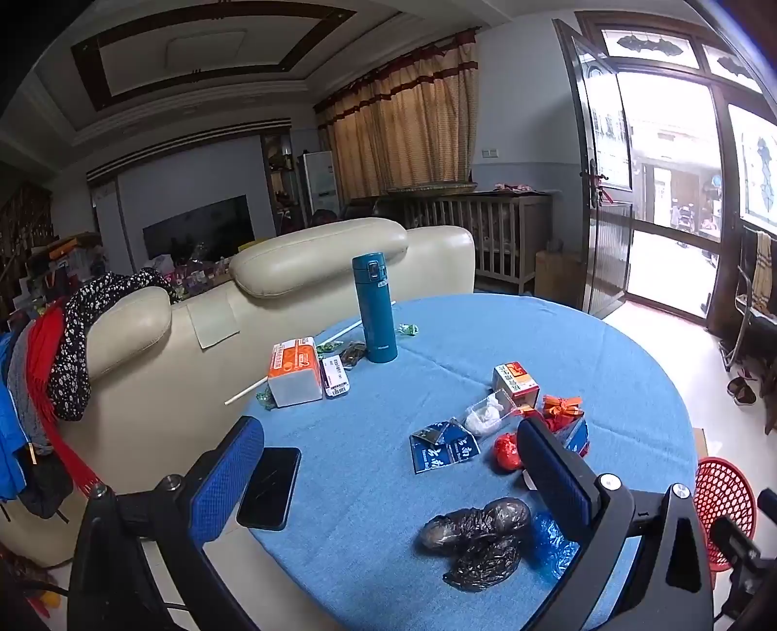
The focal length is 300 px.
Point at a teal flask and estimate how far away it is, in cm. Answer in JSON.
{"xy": [375, 311], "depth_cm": 57.7}
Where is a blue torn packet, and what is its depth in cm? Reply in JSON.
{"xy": [445, 444], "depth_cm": 40.7}
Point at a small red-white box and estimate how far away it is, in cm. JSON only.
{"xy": [516, 384], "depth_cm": 43.5}
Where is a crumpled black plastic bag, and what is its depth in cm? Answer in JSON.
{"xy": [481, 545], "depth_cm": 22.9}
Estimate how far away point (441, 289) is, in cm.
105.7
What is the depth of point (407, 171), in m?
3.258
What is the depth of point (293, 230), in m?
4.641
